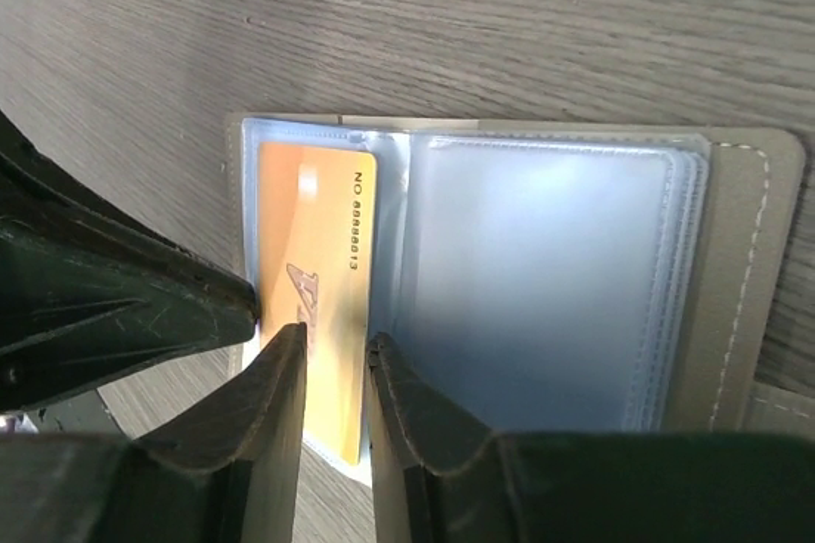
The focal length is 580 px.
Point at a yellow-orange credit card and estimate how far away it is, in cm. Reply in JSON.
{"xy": [315, 191], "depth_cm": 16.1}
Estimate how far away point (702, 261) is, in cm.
10.0
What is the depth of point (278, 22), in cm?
18.2
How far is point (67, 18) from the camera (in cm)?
32.0
